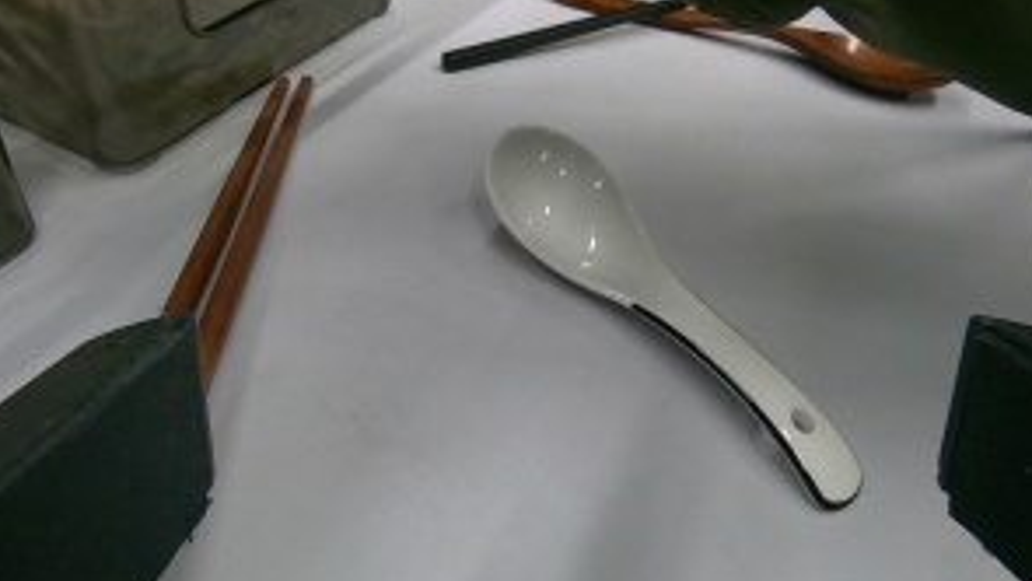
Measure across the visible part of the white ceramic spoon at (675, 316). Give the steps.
True size ≈ 13.3 cm
Opposite edges: (499, 140), (855, 497)
Size in the image = √((855 - 499)² + (497 - 140)²) = 504 px
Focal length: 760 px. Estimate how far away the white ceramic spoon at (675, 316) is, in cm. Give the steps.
Distance from the camera = focal length × true size / size in the image = 760 × 13.3 / 504 = 20.1 cm
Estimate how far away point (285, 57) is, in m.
0.271
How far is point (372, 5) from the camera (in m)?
0.308
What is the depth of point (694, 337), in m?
0.193
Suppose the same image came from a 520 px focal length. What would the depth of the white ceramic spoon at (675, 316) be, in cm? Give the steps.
Distance from the camera = focal length × true size / size in the image = 520 × 13.3 / 504 = 13.7 cm
